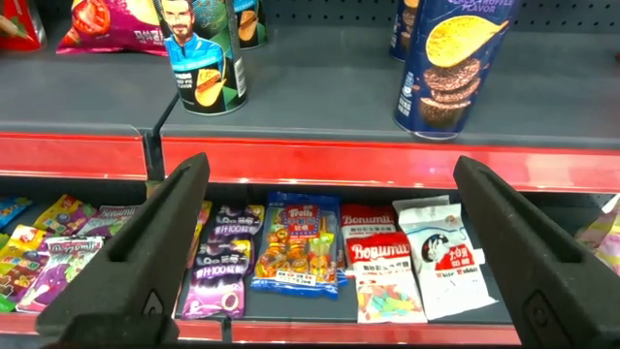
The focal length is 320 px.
Measured point to point, the surface at <260, 139> and the surface at <251, 246> are 42.0 cm apart.
The depth of the surface at <201, 281> is 60.0 cm.
The surface at <401, 300> and the surface at <424, 206> are 21.2 cm apart.
